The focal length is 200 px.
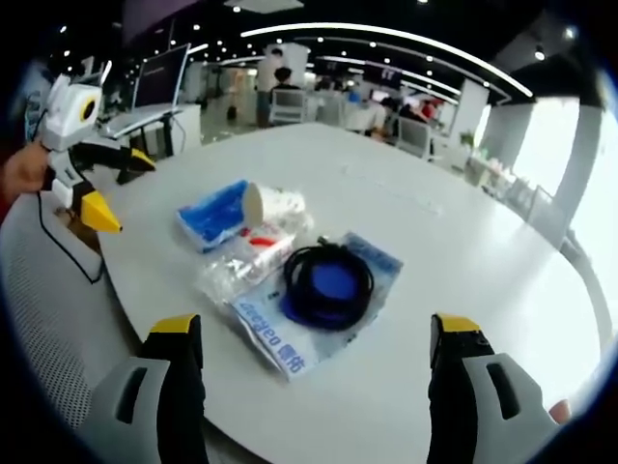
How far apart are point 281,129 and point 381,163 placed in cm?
50.2

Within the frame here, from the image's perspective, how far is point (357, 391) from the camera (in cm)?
15.3

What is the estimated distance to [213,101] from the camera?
373.2 centimetres

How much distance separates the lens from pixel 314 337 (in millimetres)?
193

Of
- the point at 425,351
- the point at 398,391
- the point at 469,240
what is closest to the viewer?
the point at 398,391

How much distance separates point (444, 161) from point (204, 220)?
3.00 meters

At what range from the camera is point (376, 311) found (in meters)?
0.22

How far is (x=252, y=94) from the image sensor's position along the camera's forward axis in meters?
3.72

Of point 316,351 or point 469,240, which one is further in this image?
point 469,240

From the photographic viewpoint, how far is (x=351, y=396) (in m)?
0.15

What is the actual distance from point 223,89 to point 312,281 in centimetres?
514.6

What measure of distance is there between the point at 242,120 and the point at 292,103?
2.16 m

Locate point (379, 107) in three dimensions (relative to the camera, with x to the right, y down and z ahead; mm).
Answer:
(837, -1506, 2163)

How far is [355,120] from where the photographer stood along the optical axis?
7.241 feet

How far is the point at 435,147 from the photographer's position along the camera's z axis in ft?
6.94

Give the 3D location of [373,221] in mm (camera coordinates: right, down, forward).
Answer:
(117, -12, 390)

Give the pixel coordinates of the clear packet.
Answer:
[245, 260]

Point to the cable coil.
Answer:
[329, 282]

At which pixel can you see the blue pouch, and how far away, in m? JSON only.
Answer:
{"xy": [213, 213], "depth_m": 0.304}
